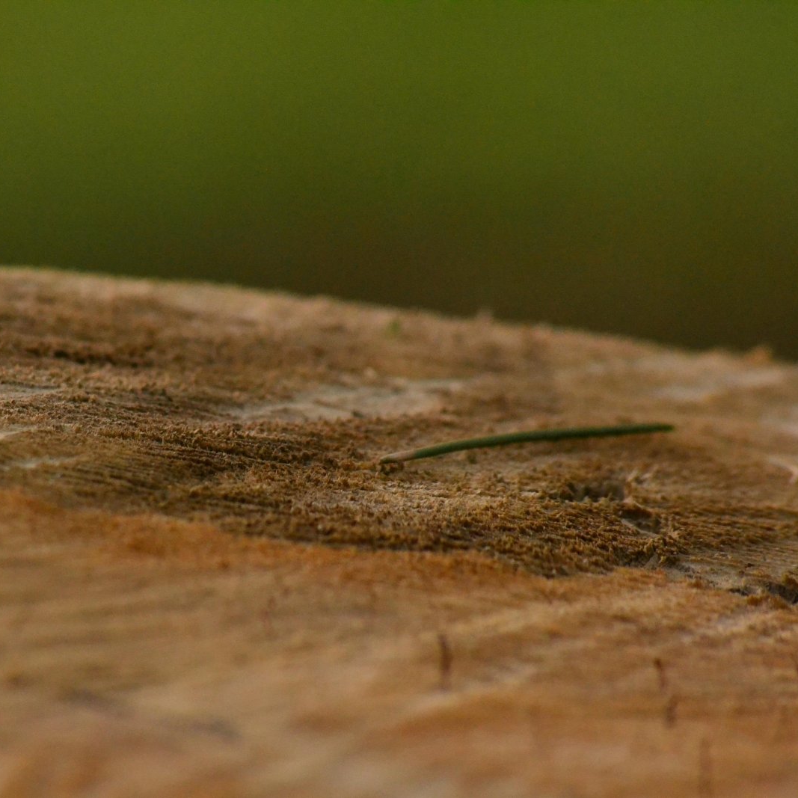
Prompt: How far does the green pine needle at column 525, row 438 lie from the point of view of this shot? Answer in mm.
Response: 104 millimetres.

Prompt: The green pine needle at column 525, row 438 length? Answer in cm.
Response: 1.8 centimetres.

